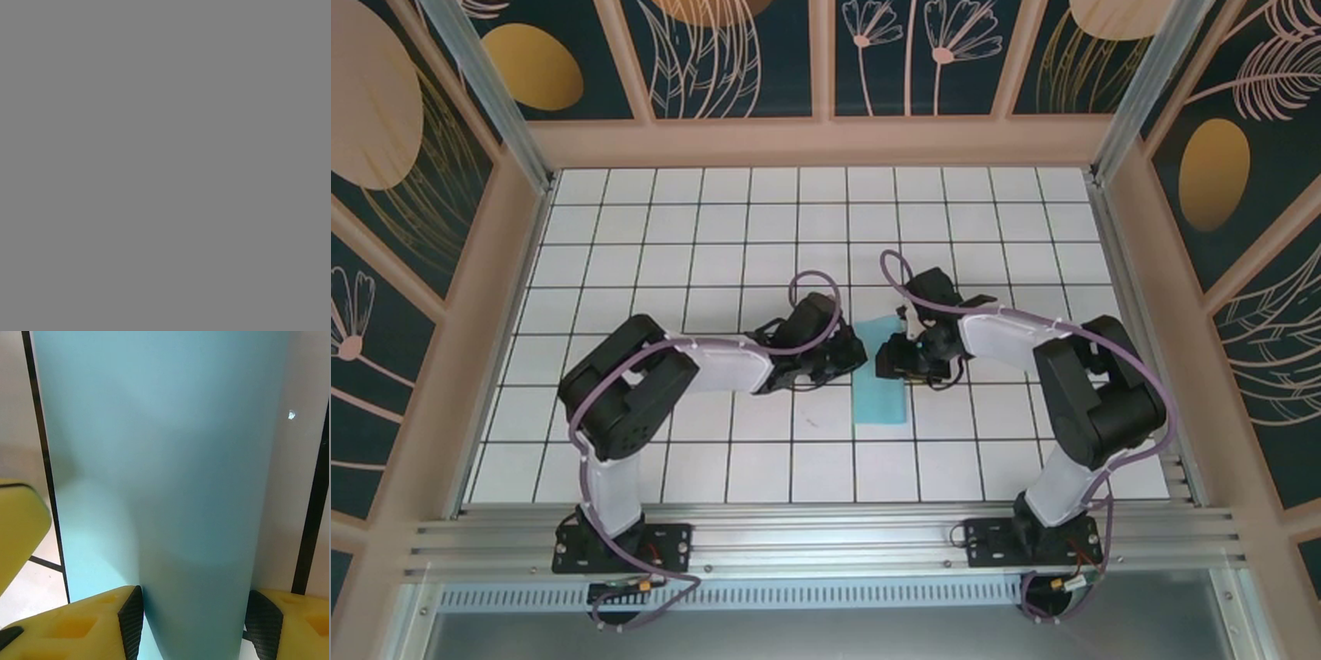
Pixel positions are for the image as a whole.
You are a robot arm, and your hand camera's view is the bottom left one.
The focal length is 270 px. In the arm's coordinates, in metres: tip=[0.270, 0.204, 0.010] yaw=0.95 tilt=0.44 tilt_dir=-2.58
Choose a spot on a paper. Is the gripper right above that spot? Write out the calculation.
Paper: at (181, 467)
Where the gripper would land: (200, 598)
Error right in the image ≈ -0.002 m
Error up in the image ≈ 0.046 m
Image right, in the arm's axes = (cos(yaw), sin(yaw)) = (cos(0.95), sin(0.95)) = (0.582, 0.813)
Image up, in the arm's axes = (-sin(yaw), cos(yaw)) = (-0.813, 0.582)
Move = error right * image right + error up * image up = -0.002 * (0.582, 0.813) + 0.046 * (-0.813, 0.582) = (-0.039, 0.025) m
Goal = tip + move = (0.270, 0.204) + (-0.039, 0.025) = (0.231, 0.229) m
Distance to move = sqrt((-0.039)^2 + 0.025^2) = 0.046 m
Lined up (within 0.02 m)? 0.046 >= 0.02, so no
